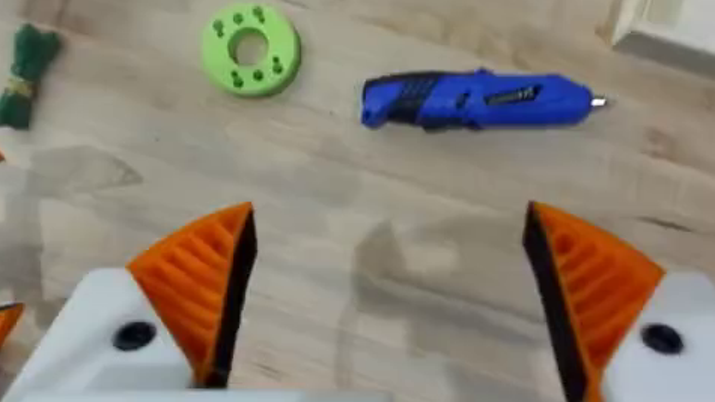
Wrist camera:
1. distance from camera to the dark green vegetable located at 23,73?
519 mm
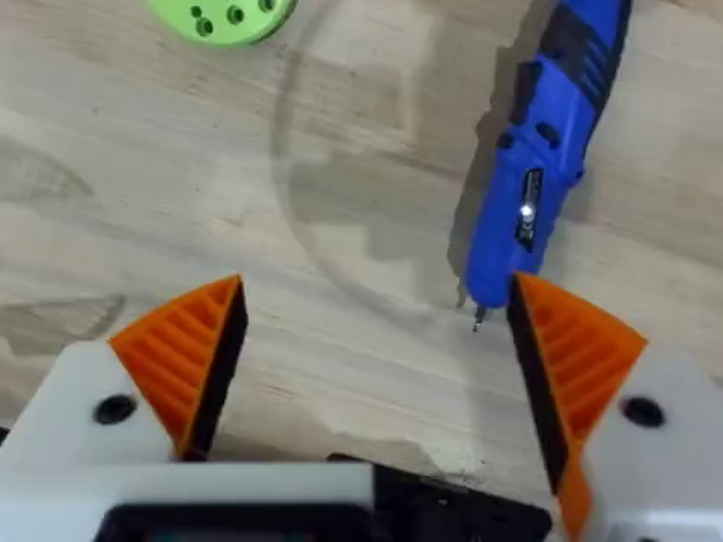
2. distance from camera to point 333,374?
426 mm
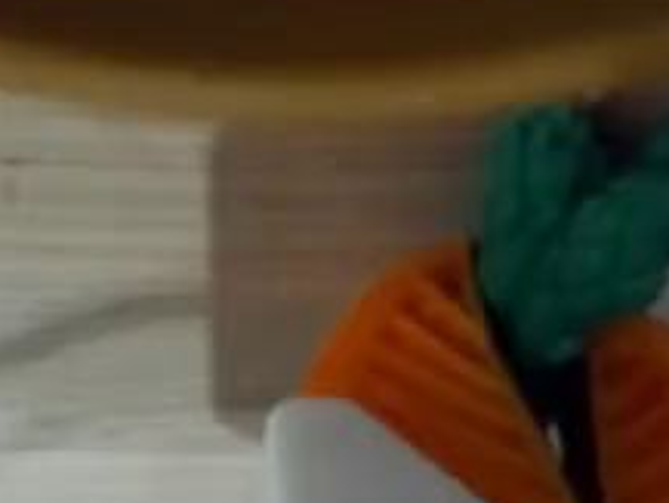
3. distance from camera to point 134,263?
184 mm
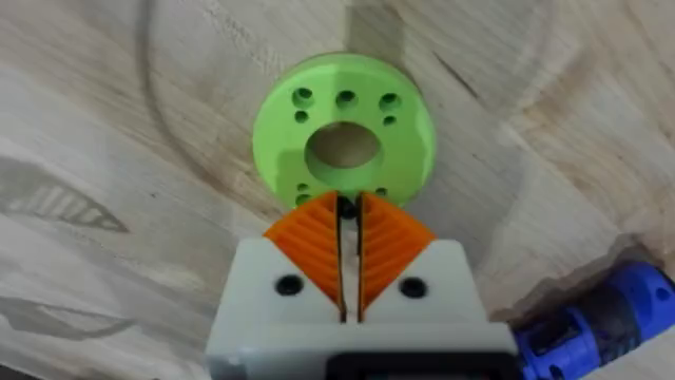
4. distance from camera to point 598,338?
234 mm
